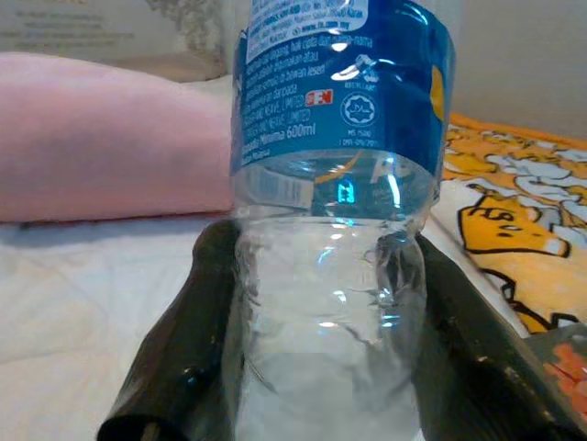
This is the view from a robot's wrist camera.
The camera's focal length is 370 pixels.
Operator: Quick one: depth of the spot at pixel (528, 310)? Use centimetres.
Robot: ~34.2 centimetres.
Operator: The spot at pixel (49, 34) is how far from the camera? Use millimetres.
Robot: ~889 millimetres.
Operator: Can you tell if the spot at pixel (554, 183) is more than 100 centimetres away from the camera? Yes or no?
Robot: No.
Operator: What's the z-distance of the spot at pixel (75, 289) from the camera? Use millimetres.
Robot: ~316 millimetres.
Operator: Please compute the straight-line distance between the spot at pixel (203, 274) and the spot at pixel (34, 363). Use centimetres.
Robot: ~25.8 centimetres.
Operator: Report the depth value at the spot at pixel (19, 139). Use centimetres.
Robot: ~31.3 centimetres.
